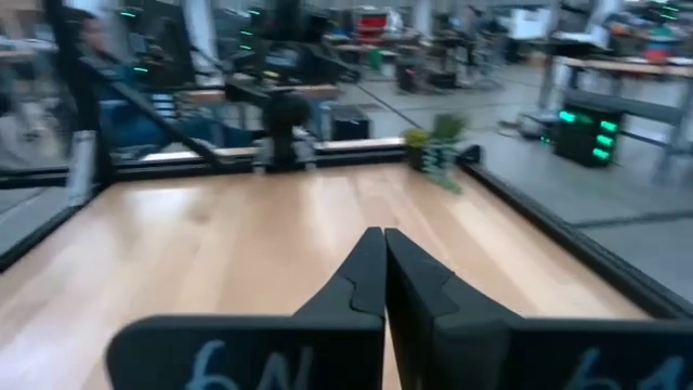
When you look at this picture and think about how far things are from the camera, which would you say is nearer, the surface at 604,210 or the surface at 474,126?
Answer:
surface at 604,210
